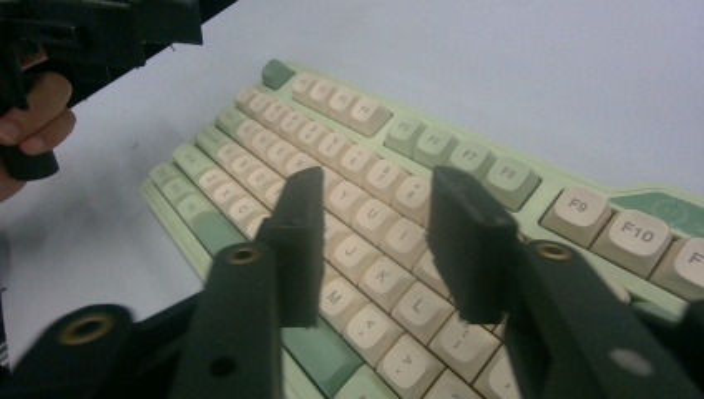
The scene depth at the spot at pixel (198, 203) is 203 mm.
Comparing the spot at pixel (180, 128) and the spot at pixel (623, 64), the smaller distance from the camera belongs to the spot at pixel (623, 64).
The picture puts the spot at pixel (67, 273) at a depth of 243 mm.
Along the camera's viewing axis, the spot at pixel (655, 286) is 114 mm out.
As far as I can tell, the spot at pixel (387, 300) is 139 mm from the camera.
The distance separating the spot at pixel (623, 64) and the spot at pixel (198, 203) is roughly 265 mm.
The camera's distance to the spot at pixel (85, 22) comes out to 149 mm.
